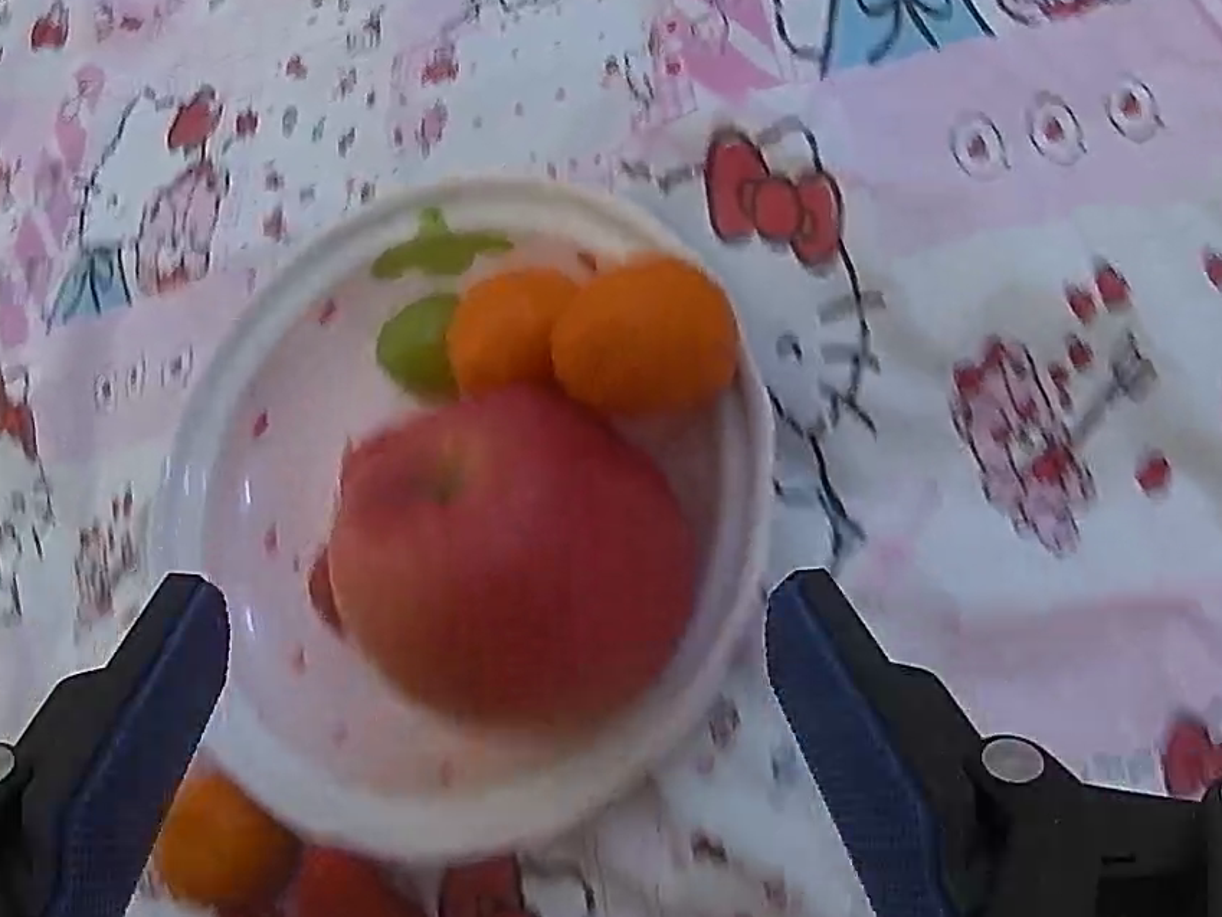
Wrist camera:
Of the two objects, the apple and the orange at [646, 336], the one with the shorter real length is the orange.
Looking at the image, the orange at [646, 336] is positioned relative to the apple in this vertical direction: up.
